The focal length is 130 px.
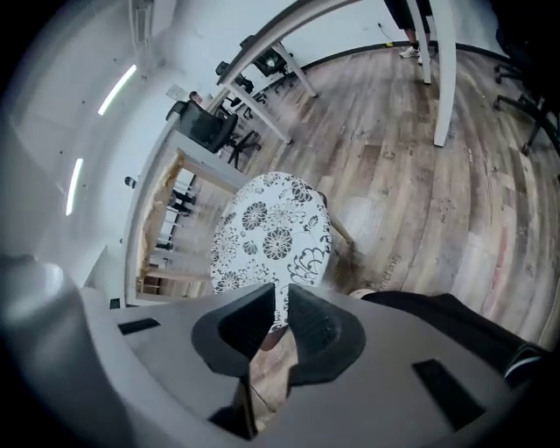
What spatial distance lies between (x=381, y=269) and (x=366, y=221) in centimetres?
22.8

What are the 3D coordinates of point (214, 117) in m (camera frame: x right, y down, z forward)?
(-0.856, -1.311, 1.356)

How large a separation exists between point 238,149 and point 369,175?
153.6 centimetres

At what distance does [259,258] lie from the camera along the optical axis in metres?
0.315

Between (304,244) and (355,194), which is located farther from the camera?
(355,194)

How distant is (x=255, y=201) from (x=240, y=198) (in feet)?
0.285

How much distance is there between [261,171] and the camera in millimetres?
1276

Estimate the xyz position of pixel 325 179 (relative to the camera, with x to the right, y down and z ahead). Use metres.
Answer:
(0.272, -0.247, 0.786)

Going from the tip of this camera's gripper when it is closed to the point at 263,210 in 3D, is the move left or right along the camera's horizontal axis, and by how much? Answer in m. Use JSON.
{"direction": "left", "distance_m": 0.040}

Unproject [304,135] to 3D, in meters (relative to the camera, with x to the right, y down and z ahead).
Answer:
(0.199, -0.741, 1.046)

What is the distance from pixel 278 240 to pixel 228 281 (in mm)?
208

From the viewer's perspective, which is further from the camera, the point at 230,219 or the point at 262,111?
the point at 262,111

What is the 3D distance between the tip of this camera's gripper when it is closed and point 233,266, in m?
0.303

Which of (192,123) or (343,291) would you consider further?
(192,123)

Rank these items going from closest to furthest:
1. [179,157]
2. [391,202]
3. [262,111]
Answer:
[179,157] < [391,202] < [262,111]

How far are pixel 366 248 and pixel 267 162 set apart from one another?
1134 millimetres

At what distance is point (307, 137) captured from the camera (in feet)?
3.298

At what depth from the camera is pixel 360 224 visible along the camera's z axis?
589mm

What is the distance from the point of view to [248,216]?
392mm

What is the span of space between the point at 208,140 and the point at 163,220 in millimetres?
1582

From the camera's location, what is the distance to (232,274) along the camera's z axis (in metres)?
0.357

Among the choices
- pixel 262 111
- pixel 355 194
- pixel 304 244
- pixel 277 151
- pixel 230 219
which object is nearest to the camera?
pixel 304 244

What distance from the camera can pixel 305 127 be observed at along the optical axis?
1065 millimetres

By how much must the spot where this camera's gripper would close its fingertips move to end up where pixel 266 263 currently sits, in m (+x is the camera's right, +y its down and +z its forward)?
(-0.028, 0.050, 0.191)

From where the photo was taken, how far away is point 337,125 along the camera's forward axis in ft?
2.770

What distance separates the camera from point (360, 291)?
18.69 inches

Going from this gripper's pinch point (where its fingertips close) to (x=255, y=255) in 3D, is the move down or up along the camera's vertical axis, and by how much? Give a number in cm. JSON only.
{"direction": "down", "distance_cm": 3.7}
